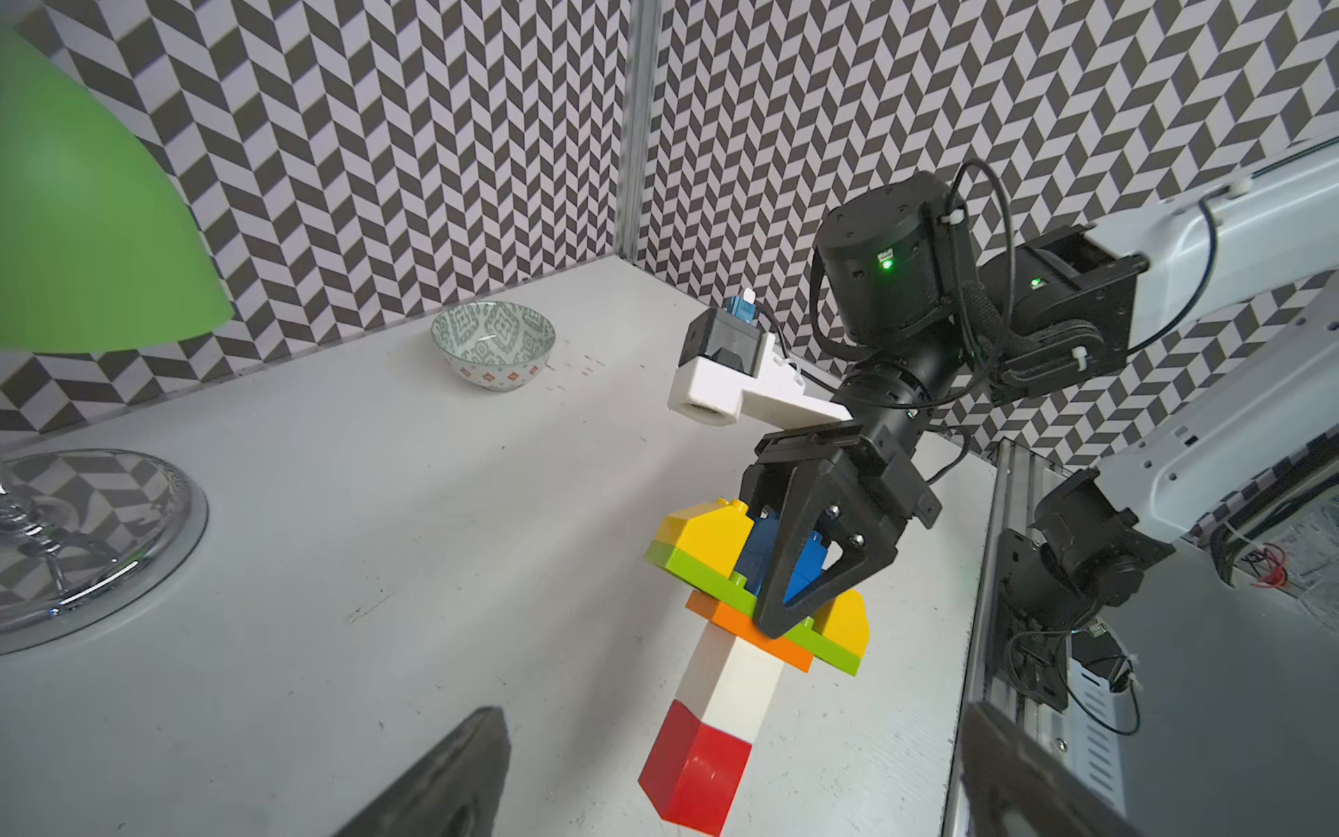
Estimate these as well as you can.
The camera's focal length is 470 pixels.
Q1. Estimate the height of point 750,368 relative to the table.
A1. about 22 centimetres

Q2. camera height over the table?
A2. about 34 centimetres

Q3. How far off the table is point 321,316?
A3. about 3 centimetres

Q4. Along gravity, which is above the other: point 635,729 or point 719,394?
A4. point 719,394

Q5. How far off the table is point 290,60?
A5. about 23 centimetres

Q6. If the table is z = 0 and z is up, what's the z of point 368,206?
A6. about 12 centimetres

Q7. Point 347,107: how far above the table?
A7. about 20 centimetres

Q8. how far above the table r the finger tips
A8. about 25 centimetres

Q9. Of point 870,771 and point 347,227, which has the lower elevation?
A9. point 870,771

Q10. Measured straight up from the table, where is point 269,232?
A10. about 11 centimetres

